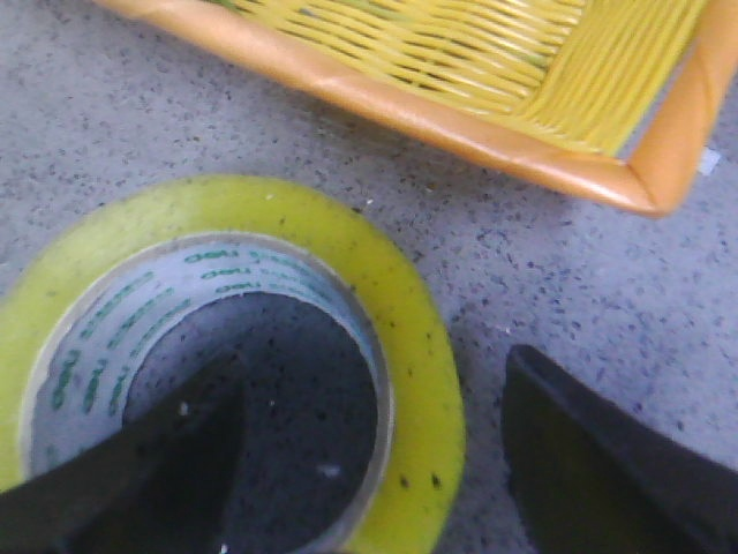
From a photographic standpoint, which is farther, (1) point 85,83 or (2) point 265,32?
(1) point 85,83

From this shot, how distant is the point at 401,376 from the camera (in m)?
0.124

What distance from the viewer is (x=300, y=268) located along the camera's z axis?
0.459 feet

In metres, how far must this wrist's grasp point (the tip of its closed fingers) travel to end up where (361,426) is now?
0.052

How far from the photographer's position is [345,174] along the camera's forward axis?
0.192 m

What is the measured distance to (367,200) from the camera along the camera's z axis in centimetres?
18.9

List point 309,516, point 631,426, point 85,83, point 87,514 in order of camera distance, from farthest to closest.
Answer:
point 85,83, point 309,516, point 631,426, point 87,514

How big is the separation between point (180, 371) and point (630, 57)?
157 millimetres

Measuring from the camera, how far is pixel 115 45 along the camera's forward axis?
21.0 cm

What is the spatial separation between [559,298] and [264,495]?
0.346 ft

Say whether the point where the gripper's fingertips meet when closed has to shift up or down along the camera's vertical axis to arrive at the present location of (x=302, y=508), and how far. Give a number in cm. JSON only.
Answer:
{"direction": "down", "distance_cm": 3.8}

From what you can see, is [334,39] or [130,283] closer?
[130,283]

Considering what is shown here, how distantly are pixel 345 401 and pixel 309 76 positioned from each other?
92mm

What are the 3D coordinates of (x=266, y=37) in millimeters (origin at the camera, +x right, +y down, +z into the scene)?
(-24, -51, 134)

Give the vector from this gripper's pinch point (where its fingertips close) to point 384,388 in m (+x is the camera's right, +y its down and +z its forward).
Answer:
(0.004, -0.004, 0.008)

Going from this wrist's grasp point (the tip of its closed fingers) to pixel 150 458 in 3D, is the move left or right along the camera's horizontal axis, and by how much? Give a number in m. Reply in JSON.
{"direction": "left", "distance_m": 0.025}

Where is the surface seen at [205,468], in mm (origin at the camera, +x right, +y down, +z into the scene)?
(-26, 34, 90)

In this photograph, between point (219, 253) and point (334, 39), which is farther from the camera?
point (334, 39)

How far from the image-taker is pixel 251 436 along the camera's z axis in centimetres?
16.5

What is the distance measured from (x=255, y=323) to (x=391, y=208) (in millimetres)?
57

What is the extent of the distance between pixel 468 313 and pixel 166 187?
3.75 inches

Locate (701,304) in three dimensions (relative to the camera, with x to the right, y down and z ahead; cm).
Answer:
(10.3, 1.5, 17.7)

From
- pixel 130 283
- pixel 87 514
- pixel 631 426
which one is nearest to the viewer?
pixel 87 514

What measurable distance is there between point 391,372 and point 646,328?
0.308 feet

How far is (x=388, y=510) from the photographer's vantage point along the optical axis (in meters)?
0.114

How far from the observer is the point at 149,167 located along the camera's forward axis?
19.3 cm

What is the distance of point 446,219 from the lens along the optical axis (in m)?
0.186
